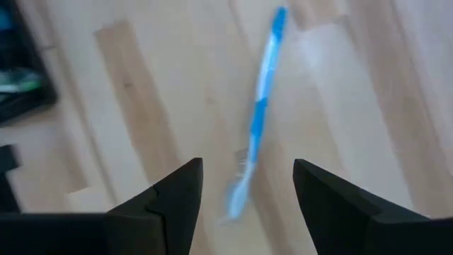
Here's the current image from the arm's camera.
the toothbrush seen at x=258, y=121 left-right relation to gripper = Right
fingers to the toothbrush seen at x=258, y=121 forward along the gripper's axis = 0.098 meters
